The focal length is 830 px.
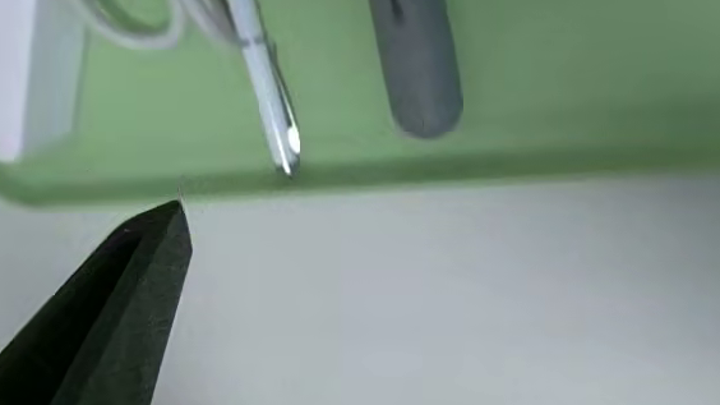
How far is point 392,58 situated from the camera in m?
0.262

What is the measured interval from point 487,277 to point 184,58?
13.7cm

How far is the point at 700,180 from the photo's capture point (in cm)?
26.1

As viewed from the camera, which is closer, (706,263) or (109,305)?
(109,305)

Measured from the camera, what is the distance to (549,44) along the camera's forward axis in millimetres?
260

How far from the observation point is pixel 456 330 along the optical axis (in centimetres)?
32.1

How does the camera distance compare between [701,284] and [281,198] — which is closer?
[701,284]

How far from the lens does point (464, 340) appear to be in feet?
1.055

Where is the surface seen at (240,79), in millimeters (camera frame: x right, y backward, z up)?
(-42, -309, 44)

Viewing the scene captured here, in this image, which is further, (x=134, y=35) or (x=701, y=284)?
(x=134, y=35)

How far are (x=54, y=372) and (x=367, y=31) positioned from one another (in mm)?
211

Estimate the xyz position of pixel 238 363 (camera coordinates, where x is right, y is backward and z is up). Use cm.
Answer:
(-5.4, -37.3, -7.3)

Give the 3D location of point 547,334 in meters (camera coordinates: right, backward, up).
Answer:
(0.071, -0.306, -0.050)

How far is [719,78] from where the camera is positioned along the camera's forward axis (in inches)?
9.63

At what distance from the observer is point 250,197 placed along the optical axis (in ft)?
1.052

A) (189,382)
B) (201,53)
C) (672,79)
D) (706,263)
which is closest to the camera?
(672,79)

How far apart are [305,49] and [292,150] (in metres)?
0.037

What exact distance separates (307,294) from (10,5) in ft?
0.488

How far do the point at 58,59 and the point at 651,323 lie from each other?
23.3cm

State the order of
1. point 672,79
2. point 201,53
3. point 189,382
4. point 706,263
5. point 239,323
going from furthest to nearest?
point 189,382, point 239,323, point 201,53, point 706,263, point 672,79

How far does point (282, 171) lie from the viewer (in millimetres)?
317

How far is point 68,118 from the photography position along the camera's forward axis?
0.333 meters

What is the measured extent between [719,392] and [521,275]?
0.277 ft
